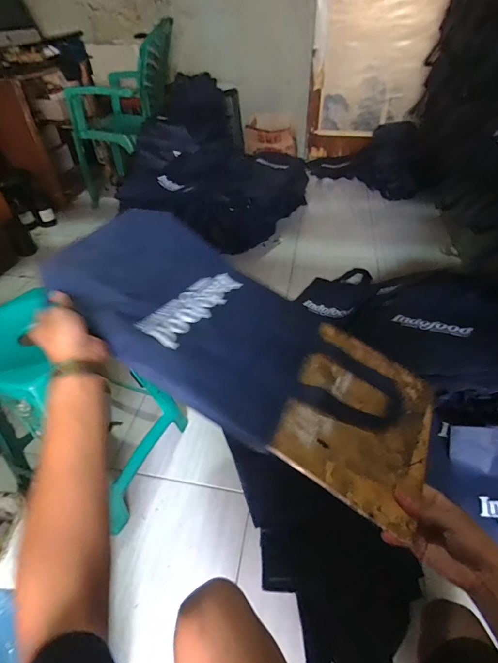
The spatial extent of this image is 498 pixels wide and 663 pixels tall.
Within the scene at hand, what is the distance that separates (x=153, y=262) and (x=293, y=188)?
170.2 cm

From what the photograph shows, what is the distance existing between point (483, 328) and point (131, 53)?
8.510 ft

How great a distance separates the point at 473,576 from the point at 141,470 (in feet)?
2.592

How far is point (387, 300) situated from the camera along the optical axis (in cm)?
140.0

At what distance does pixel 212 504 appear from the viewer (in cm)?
86.4

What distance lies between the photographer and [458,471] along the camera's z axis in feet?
2.689

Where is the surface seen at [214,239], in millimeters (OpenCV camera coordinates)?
(-167, -448, 1691)

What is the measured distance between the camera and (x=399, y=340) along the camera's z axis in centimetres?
143.3

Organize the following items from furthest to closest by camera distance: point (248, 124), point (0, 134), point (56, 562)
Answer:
1. point (248, 124)
2. point (0, 134)
3. point (56, 562)

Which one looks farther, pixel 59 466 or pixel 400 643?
pixel 400 643

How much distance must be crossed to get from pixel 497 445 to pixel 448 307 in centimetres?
64.3

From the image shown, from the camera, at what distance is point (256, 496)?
81.8cm

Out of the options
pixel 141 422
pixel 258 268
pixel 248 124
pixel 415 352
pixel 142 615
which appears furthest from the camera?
pixel 248 124

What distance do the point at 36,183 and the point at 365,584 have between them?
8.281 feet

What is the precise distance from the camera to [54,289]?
47.4cm

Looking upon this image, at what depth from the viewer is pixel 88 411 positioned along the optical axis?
1.194ft

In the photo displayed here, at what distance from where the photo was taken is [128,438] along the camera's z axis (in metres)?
1.008

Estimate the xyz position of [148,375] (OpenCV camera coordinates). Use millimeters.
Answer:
(-128, 56, 443)

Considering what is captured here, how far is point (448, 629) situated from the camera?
60.7 centimetres

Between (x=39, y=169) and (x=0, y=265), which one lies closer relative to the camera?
(x=0, y=265)

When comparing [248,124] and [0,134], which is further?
[248,124]

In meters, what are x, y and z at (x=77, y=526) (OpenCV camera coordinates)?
(-0.152, 0.172, 0.306)

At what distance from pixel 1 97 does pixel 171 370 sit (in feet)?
7.158
